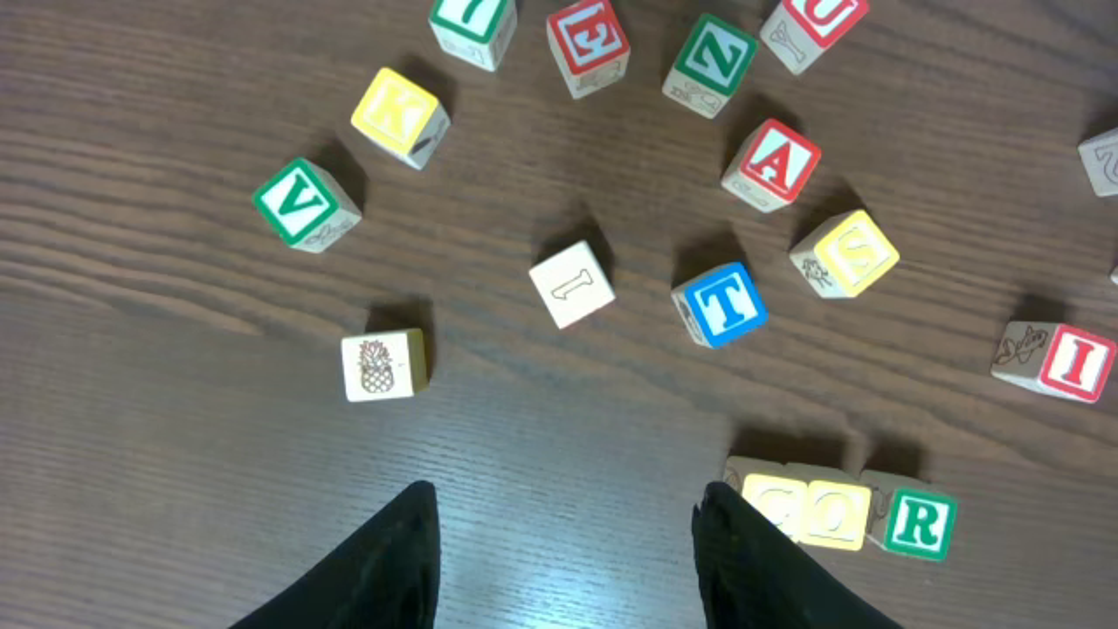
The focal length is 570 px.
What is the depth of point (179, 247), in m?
0.28
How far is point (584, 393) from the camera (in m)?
0.29
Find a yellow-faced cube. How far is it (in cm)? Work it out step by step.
Position in the image: (402, 119)
Edge pixels: (365, 95), (439, 142)
Size in pixels = √((439 - 365)² + (142 - 95)²) = 88 px
Physical size ≈ 3.8 cm
Depth = focal length × physical size / size in pixels = 570 × 3.8 / 88 = 24.6 cm
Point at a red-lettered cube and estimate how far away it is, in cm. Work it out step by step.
Position in the image: (778, 158)
Edge pixels: (750, 203), (794, 131)
Size in pixels = √((794 - 750)² + (203 - 131)²) = 84 px
Physical size ≈ 3.7 cm
Depth = focal length × physical size / size in pixels = 570 × 3.7 / 84 = 25.1 cm
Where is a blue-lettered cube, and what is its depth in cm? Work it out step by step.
Position in the image: (720, 304)
Edge pixels: (704, 273), (736, 337)
Size in pixels = √((736 - 704)² + (337 - 273)²) = 72 px
Physical size ≈ 3.3 cm
Depth = focal length × physical size / size in pixels = 570 × 3.3 / 72 = 26.1 cm
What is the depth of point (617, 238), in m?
0.29
